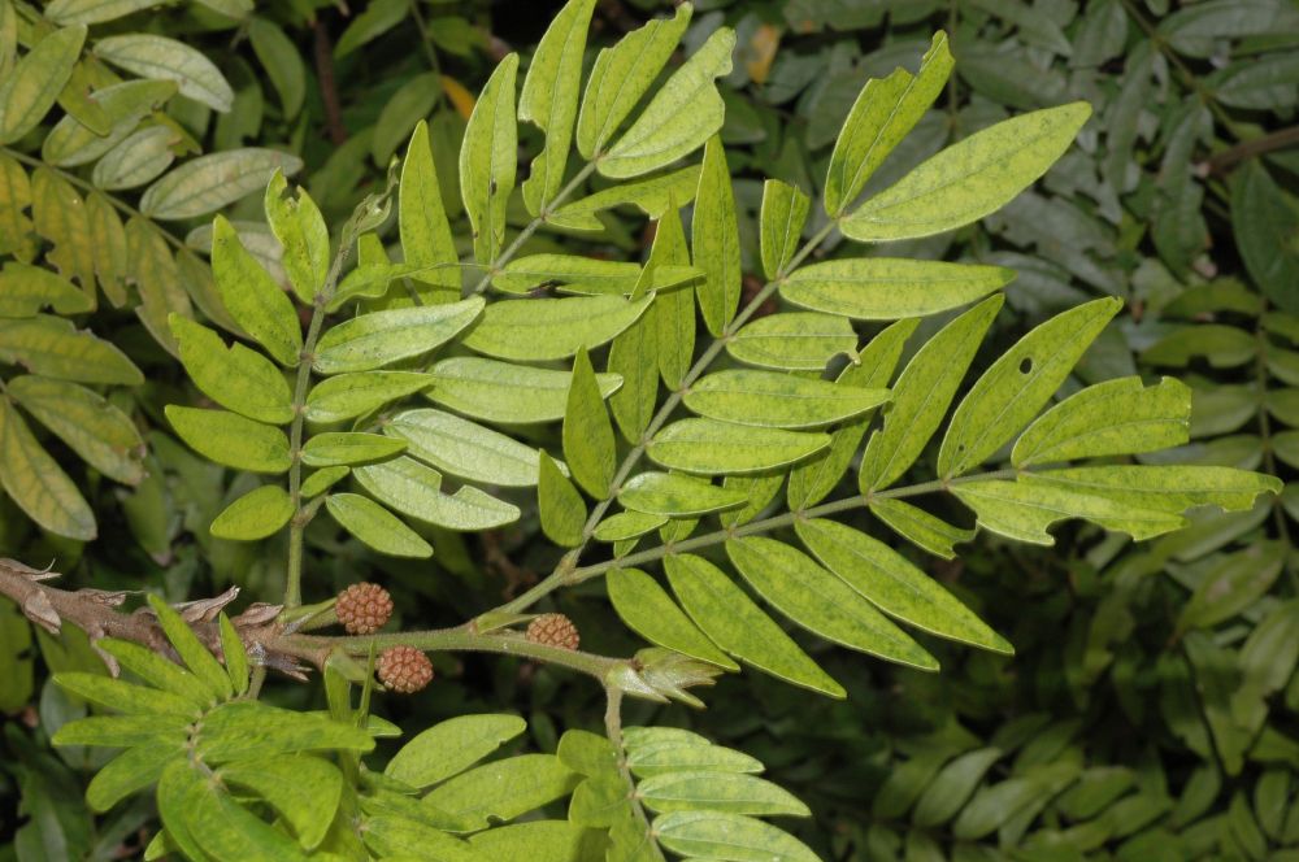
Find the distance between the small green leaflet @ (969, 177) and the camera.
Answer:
317 mm
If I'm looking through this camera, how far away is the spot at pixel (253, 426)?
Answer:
327 mm
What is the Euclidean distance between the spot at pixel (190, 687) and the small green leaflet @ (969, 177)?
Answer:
144 mm
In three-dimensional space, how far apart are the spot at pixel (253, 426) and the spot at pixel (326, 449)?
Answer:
13 mm
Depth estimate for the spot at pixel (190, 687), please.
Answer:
299 mm
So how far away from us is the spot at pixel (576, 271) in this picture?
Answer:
335 mm
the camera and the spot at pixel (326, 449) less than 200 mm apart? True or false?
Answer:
False
